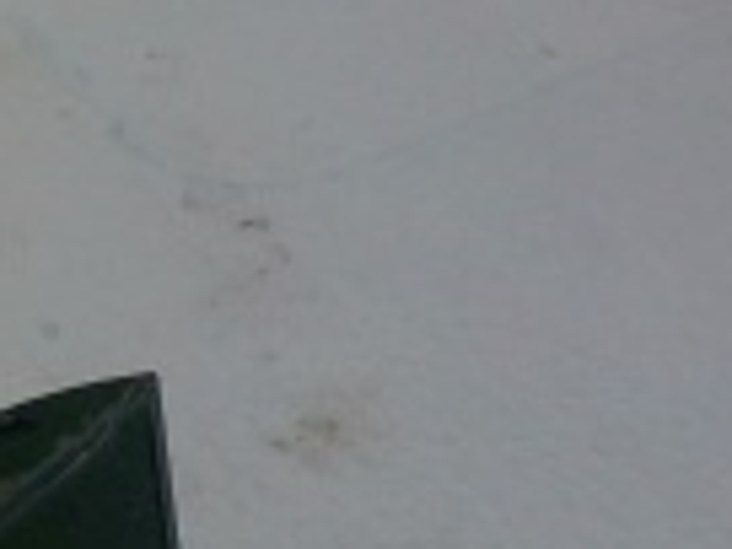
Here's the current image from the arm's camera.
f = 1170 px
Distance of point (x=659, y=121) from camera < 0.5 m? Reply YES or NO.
YES
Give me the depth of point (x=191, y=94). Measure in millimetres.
roughly 271 mm
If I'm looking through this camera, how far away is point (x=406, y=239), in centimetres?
roughly 22.8 cm
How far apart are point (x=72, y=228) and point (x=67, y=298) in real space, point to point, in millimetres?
roughly 20 mm
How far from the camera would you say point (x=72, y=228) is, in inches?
roughly 9.4 in
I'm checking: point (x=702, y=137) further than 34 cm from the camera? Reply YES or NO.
NO
